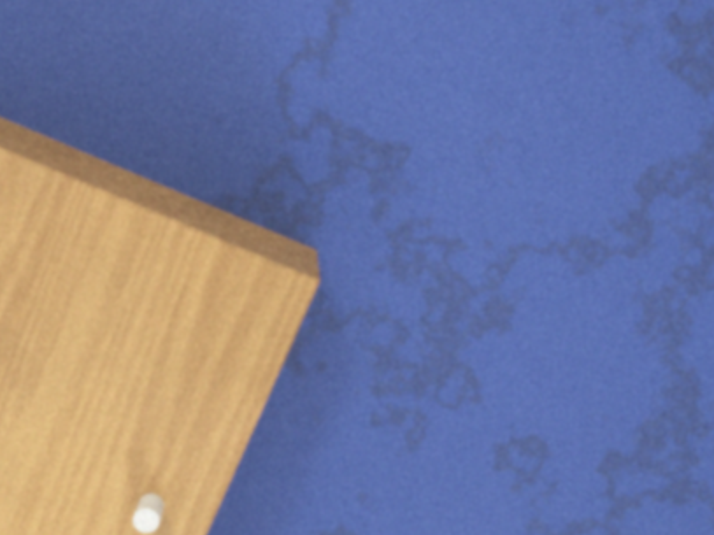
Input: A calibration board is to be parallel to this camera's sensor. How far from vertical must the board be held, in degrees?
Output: 76
